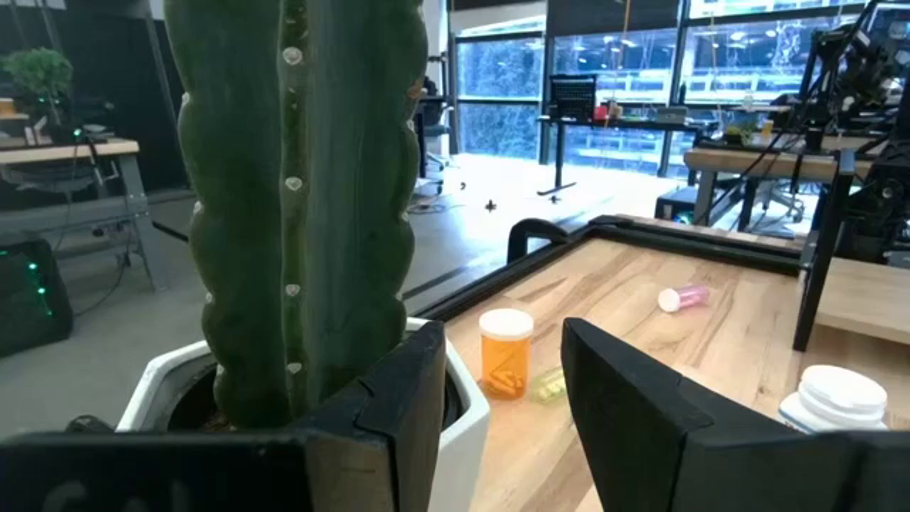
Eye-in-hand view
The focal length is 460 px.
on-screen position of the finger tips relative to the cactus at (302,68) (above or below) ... Below
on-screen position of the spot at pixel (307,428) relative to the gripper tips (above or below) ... Below
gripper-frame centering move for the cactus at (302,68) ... Left 4.8 centimeters, up 6.1 centimeters
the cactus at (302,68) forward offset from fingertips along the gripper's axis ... 2.1 centimeters
